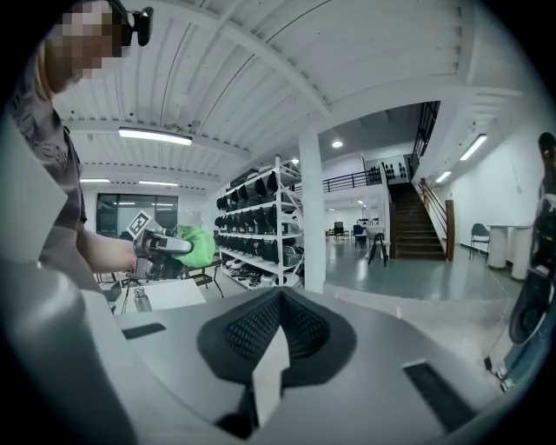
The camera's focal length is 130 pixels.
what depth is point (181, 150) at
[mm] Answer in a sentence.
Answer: The camera sees point (181, 150) at a depth of 2348 mm.
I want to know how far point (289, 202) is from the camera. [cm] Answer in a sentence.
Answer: In camera coordinates, point (289, 202) has a depth of 177.5 cm.
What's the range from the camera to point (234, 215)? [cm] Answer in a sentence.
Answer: From the lens, point (234, 215) is about 231.4 cm away.
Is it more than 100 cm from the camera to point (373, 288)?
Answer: Yes.
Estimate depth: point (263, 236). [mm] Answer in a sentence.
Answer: Point (263, 236) sits 1724 mm from the camera.
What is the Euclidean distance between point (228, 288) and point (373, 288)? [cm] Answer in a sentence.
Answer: Measured in 3D, the distance from point (228, 288) to point (373, 288) is 235.2 cm.
